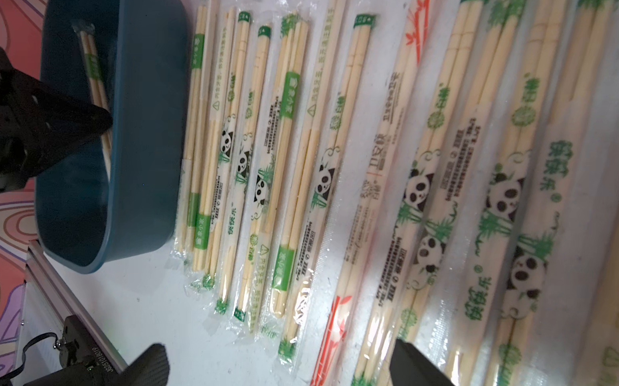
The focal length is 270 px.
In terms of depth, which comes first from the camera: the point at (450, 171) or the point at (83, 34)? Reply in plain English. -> The point at (450, 171) is closer.
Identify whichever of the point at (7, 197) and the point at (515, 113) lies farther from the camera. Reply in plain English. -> The point at (7, 197) is further away.
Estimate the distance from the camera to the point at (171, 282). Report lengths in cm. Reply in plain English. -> The depth is 24.1 centimeters.
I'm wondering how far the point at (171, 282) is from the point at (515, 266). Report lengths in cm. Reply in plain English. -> It's about 25.4 centimeters.
